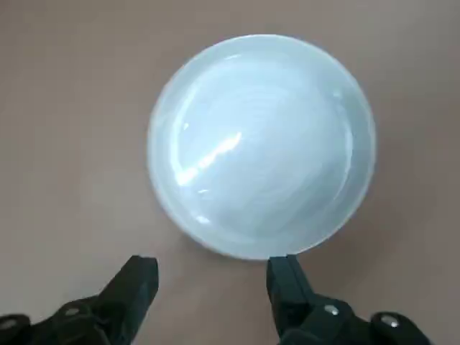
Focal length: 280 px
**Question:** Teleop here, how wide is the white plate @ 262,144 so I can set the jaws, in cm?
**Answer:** 19.3 cm

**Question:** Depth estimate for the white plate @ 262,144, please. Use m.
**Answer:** 0.248 m

